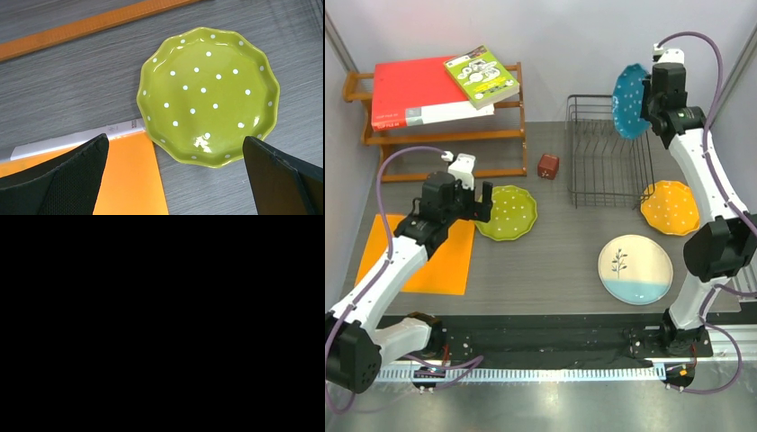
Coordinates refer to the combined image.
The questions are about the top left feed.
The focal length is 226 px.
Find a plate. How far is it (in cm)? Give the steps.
Pixel: (209, 95)
Edges: (182, 33), (234, 161)
Span in the image = √((234 - 182)² + (161 - 33)²) = 138 px
Actual span ≈ 19.1 cm
Distance = focal length × actual span / span in the image = 226 × 19.1 / 138 = 31.3 cm
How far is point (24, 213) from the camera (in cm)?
6.8
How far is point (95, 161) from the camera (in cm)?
12.8
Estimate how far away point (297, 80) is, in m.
0.336
